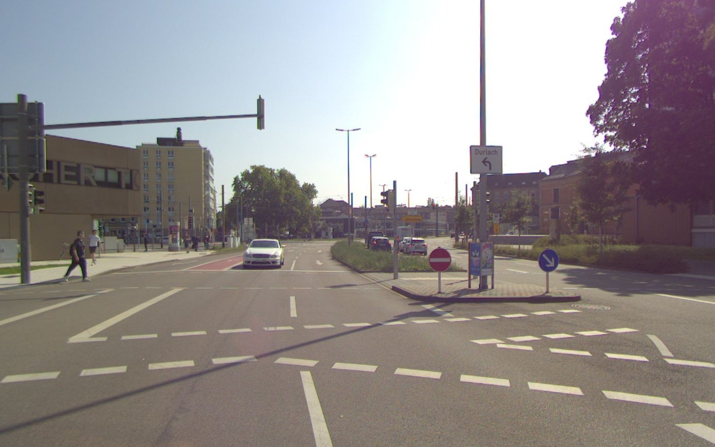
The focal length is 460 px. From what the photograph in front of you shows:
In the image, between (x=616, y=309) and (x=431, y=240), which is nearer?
(x=616, y=309)

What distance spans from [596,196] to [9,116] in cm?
2861

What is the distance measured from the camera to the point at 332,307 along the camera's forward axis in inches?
365

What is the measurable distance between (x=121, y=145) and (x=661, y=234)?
4672 cm

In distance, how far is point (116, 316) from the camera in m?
7.96

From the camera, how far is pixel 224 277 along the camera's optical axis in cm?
1509

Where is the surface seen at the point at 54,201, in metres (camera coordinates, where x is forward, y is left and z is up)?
(27.58, 18.93, 1.33)

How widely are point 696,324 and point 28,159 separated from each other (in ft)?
62.6

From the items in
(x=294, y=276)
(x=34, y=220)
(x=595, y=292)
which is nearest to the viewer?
(x=595, y=292)

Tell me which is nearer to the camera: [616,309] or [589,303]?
[616,309]

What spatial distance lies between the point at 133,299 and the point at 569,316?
9.06 meters

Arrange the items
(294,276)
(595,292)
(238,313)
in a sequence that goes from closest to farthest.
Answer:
(238,313), (595,292), (294,276)

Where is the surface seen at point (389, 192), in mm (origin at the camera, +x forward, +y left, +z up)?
(17167, -1174, 1105)

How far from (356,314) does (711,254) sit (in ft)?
89.8

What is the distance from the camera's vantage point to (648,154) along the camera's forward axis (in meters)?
30.1

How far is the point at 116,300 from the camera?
9610 mm

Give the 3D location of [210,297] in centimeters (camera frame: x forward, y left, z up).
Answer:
(1044, 345, -166)

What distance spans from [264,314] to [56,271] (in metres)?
14.3

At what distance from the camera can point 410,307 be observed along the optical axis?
9.69 meters

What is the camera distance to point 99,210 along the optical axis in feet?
98.4

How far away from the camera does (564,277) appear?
56.7ft

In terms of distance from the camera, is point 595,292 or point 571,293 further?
point 595,292

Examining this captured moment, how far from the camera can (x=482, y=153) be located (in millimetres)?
12869
